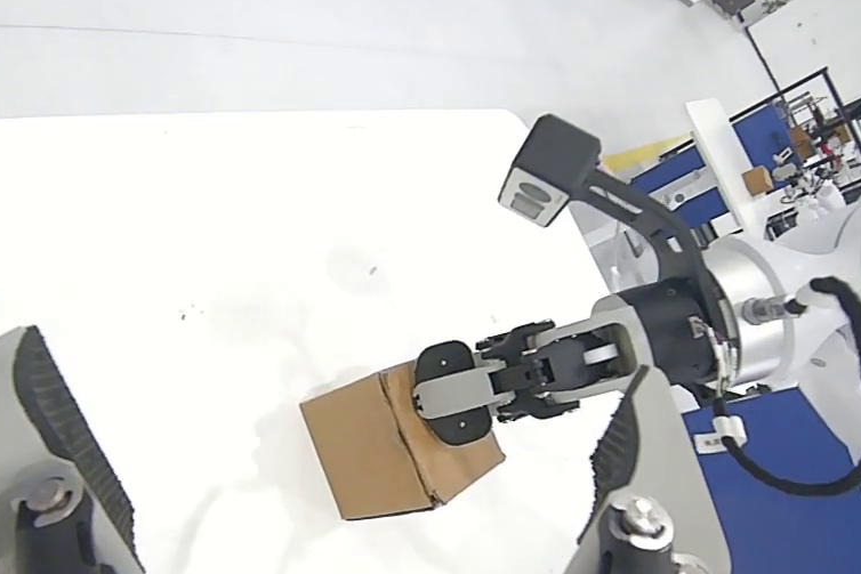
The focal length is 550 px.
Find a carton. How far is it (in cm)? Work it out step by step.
Location: (377, 453)
Opposite edges: (378, 371), (431, 509)
Size in pixels = sqrt((431 - 378)^2 + (509 - 371)^2) = 148 px
Physical size: about 8.2 cm
Distance = focal length * physical size / size in pixels = 550 * 8.2 / 148 = 30.5 cm
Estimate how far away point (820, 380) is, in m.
0.278
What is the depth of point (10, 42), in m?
1.084
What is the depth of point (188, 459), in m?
0.301
